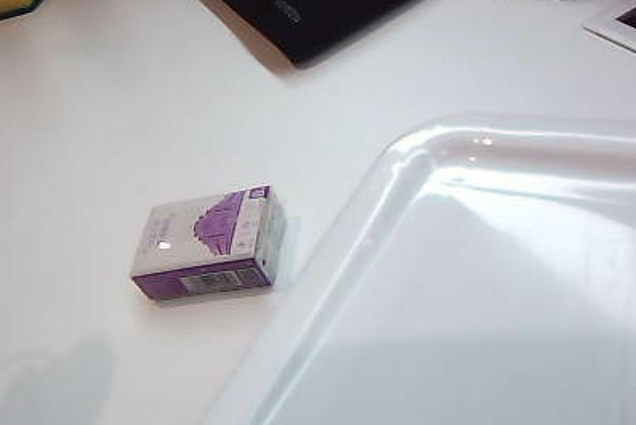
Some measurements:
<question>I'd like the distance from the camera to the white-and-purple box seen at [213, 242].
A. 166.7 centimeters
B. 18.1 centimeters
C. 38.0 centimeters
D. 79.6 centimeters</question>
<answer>C. 38.0 centimeters</answer>
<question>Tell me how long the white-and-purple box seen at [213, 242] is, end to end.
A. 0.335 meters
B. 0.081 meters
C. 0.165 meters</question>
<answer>B. 0.081 meters</answer>
